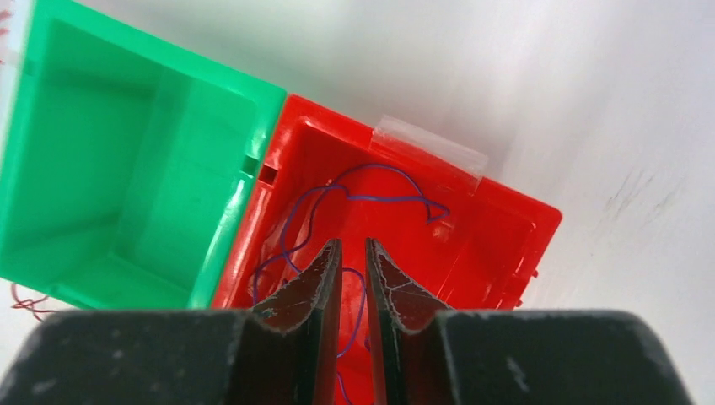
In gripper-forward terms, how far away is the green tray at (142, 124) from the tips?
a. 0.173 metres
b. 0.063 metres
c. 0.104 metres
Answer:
c
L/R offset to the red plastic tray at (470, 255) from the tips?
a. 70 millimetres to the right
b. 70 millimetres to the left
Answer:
a
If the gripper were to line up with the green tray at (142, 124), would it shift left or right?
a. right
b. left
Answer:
b
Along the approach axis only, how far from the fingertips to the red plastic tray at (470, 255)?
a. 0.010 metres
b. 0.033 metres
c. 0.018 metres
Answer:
b
